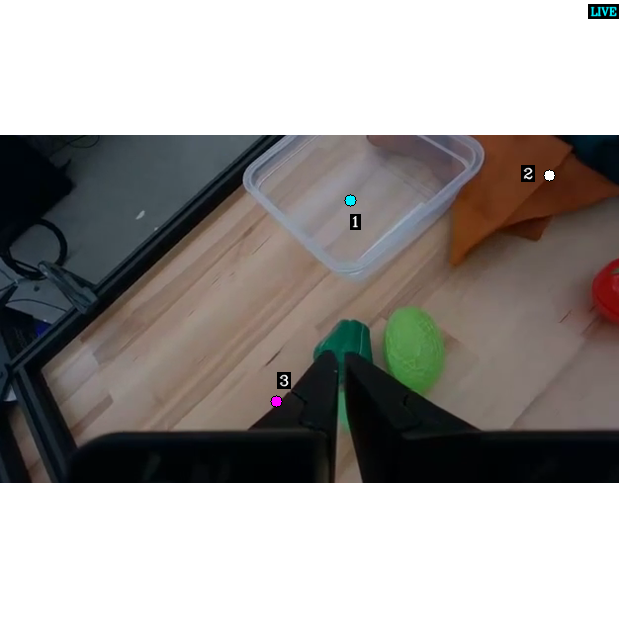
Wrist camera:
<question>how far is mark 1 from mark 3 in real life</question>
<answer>I get 23.1 cm.</answer>
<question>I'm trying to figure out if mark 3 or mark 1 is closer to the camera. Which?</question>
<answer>Going with mark 3.</answer>
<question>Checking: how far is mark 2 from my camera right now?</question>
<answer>Its depth is about 27.4 cm.</answer>
